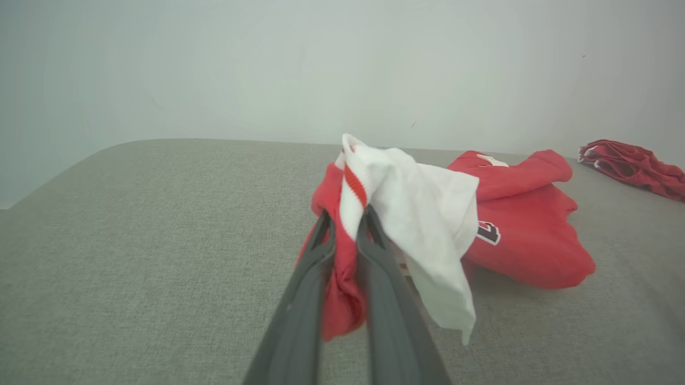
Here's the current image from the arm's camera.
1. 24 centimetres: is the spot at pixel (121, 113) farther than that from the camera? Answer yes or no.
Yes.
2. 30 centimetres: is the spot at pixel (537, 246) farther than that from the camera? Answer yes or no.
No.
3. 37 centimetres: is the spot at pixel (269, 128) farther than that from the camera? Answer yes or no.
Yes.
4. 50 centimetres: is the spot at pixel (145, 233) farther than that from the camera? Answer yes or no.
No.
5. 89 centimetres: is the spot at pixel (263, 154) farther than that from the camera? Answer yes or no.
No.
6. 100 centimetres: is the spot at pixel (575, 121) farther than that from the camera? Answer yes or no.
No.
